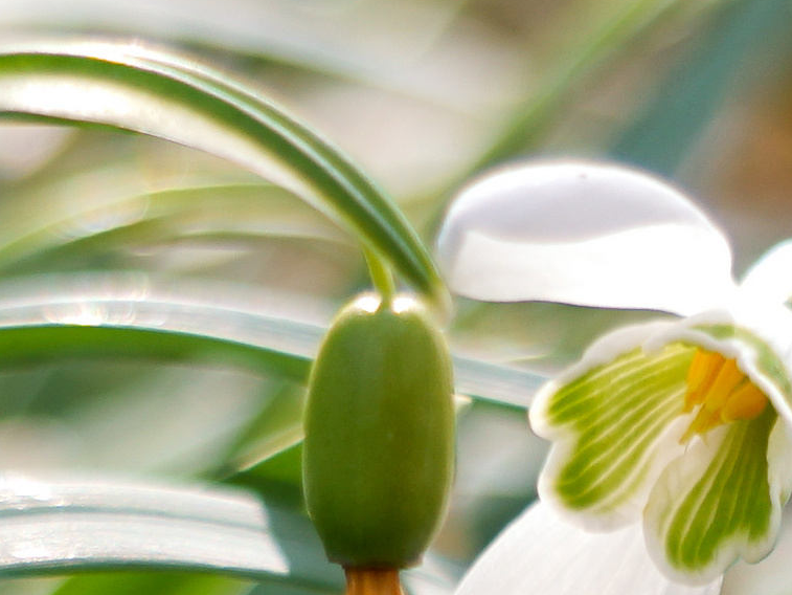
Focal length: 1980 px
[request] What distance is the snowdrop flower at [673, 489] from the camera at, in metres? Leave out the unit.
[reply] 0.098
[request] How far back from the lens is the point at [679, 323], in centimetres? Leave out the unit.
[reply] 9.0
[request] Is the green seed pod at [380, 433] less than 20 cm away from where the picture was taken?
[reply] Yes.
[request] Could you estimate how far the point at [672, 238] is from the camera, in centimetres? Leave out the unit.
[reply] 9.0
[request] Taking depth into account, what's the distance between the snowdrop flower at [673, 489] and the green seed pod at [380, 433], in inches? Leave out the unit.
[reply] 0.8
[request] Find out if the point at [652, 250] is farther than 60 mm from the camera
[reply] Yes.
